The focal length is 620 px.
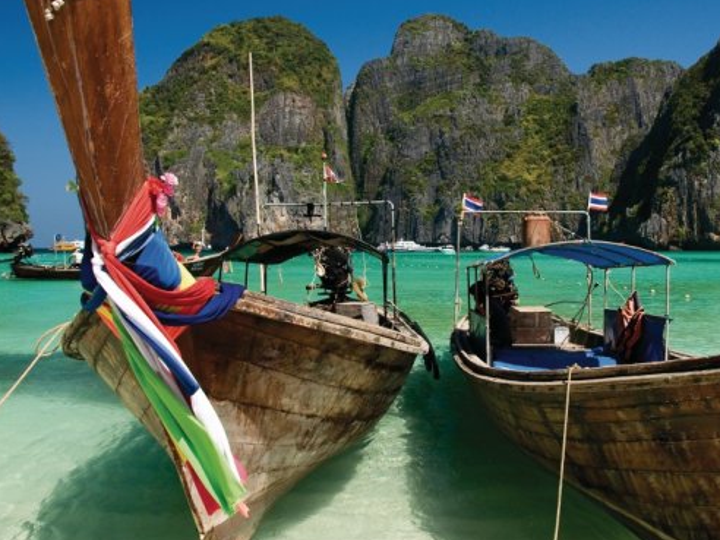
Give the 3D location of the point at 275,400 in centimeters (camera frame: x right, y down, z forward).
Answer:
(-61, 100, 499)

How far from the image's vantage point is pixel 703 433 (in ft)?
11.6

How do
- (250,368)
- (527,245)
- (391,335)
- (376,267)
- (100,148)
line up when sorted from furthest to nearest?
1. (376,267)
2. (527,245)
3. (391,335)
4. (250,368)
5. (100,148)

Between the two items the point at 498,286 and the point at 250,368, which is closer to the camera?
the point at 250,368

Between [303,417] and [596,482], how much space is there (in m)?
2.38

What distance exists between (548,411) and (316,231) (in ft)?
11.9

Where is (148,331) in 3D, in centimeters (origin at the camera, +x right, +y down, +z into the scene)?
(-101, 29, 325)

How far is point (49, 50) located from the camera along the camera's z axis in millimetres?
2712

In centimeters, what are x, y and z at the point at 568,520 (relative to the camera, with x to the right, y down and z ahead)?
(188, 222, 544)

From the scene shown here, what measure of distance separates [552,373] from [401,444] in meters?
3.59

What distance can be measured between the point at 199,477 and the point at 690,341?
1515 cm

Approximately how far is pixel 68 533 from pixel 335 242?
3969mm

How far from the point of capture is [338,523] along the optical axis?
5.84 metres

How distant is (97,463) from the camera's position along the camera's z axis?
7821 mm

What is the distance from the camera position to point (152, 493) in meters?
6.62

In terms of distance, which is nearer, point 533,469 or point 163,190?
point 163,190

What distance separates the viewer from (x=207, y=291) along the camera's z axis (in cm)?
374

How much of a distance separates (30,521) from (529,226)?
639 cm

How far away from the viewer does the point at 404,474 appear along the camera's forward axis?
694cm

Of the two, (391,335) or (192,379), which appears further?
(391,335)

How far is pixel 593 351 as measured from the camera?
27.0 ft

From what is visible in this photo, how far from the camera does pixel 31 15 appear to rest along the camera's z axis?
2660mm

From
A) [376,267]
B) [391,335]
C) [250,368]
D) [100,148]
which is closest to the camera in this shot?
[100,148]
